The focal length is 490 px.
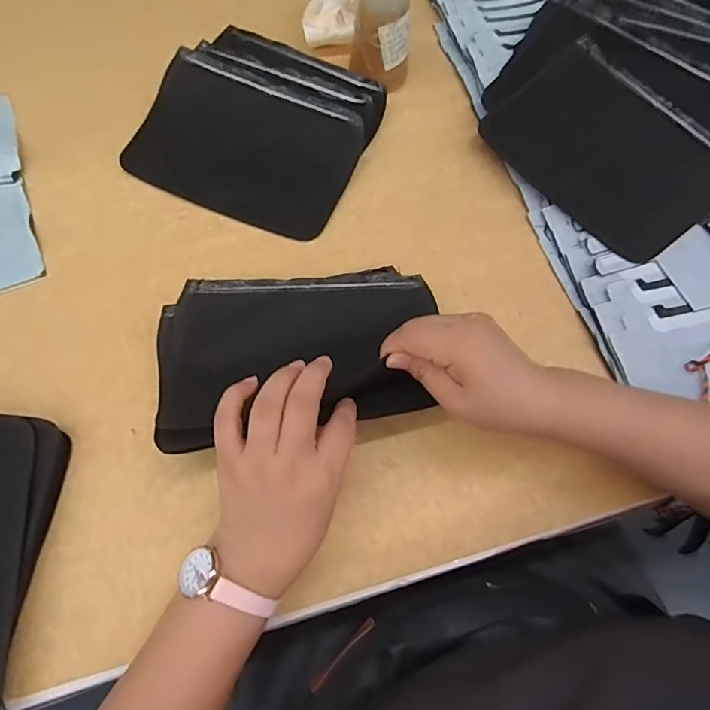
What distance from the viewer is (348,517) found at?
371 mm

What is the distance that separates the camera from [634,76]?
494 mm

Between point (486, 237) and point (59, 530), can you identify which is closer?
point (59, 530)

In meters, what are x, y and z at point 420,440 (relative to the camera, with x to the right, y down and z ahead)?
(0.054, 0.070, 0.405)

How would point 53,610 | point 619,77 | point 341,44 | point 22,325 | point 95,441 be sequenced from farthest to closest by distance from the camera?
point 341,44
point 619,77
point 22,325
point 95,441
point 53,610

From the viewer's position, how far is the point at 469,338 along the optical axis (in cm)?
31.9

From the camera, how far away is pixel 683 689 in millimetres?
233

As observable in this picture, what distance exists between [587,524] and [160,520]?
321mm

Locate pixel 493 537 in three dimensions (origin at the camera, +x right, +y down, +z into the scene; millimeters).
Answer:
(104, 137, 368)

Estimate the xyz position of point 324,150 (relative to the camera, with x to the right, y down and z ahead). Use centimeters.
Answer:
(-3.1, -20.6, 49.4)

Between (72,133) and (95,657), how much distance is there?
0.48m

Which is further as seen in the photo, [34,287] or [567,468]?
[34,287]

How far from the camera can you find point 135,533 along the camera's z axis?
36.6cm

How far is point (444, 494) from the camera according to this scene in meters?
0.38

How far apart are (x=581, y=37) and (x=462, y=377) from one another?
423 millimetres

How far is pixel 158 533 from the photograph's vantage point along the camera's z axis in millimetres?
366

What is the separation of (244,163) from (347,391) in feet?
0.88

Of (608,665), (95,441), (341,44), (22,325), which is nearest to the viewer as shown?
(608,665)

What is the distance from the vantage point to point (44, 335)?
42.7cm

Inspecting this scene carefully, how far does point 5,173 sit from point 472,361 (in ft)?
1.60

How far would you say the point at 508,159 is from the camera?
50.4 cm

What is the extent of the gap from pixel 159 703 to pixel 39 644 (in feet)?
0.42

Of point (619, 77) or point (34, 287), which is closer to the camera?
point (34, 287)
